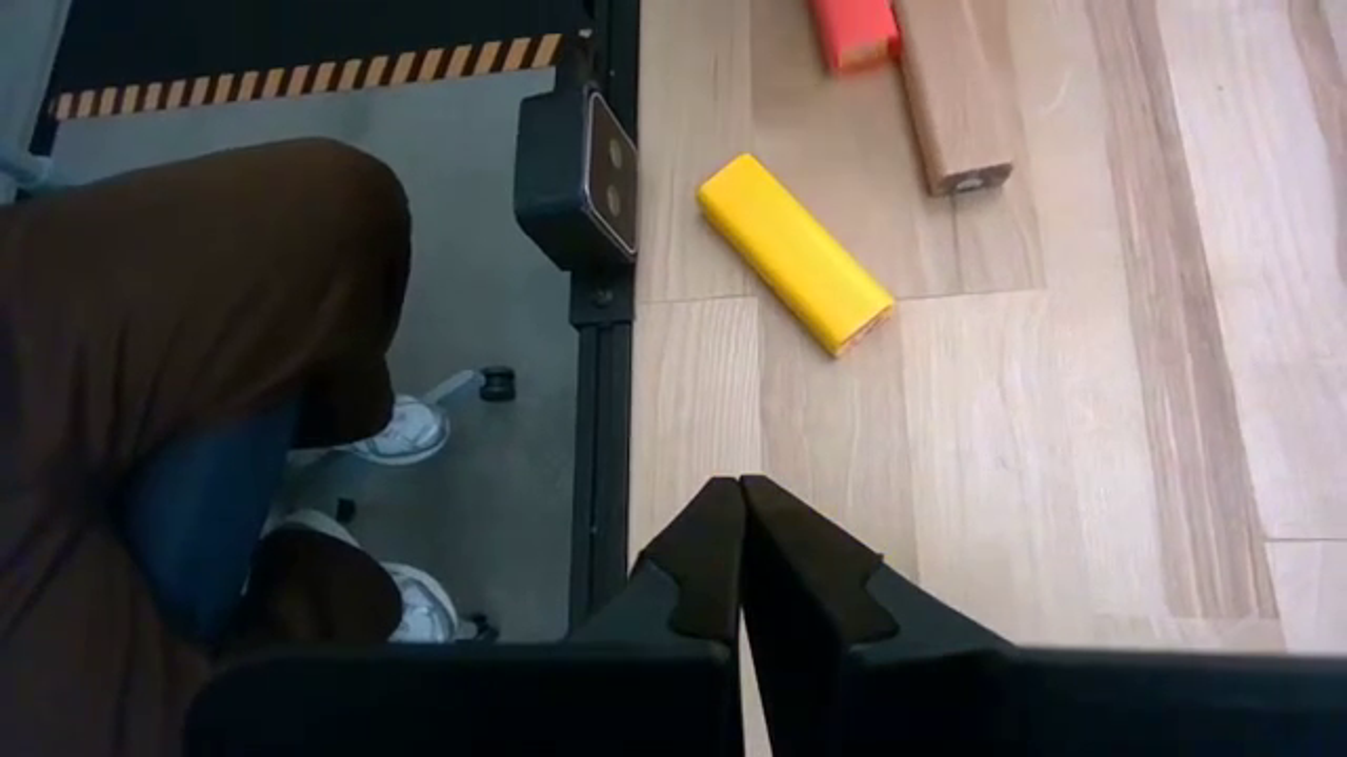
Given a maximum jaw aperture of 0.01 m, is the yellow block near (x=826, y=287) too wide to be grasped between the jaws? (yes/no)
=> yes
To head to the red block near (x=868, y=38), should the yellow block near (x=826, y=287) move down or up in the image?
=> up
